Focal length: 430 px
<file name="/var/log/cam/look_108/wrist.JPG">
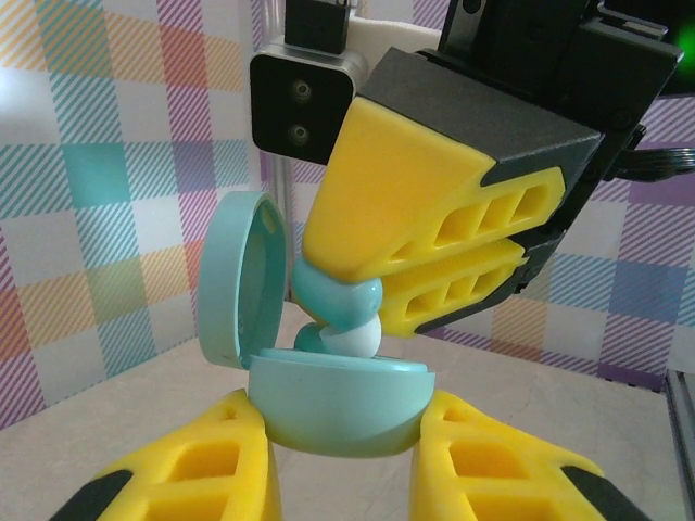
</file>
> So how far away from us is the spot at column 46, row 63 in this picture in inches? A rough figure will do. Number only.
21
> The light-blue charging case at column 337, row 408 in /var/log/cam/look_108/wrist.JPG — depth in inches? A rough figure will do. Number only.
3
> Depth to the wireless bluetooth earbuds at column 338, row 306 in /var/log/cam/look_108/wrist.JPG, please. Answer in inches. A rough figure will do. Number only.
3
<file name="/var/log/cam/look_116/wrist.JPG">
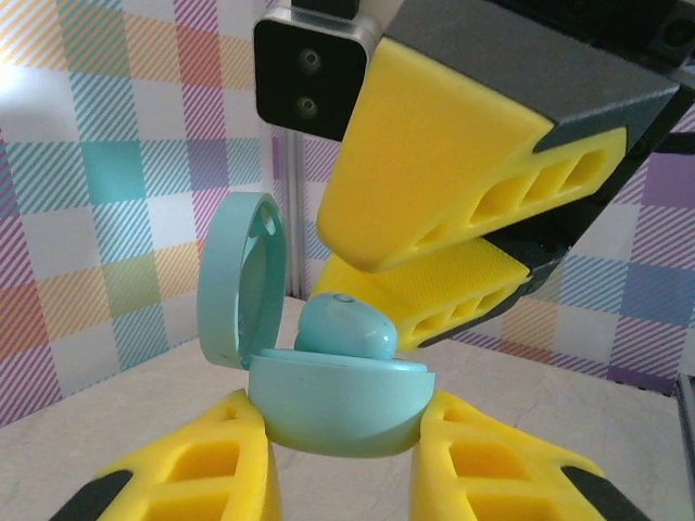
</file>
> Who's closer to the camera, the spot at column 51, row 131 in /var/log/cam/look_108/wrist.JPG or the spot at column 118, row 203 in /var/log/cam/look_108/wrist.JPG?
spot at column 51, row 131 in /var/log/cam/look_108/wrist.JPG
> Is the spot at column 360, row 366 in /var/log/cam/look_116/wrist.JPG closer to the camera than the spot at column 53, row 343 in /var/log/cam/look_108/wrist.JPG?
yes
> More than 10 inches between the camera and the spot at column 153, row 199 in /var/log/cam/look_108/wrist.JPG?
yes
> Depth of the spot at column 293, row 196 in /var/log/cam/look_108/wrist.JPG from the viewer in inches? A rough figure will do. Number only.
37
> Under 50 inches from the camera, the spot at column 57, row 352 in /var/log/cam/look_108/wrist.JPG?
yes
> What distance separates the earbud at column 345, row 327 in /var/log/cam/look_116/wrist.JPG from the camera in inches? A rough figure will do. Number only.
3
